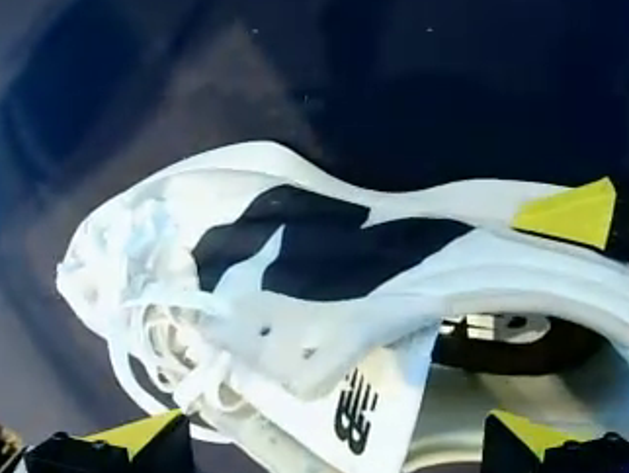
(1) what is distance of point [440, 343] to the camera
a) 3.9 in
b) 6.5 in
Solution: b)
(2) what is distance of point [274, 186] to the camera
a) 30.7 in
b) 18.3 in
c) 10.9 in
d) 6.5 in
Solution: d)
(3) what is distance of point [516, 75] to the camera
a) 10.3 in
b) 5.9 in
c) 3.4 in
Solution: b)
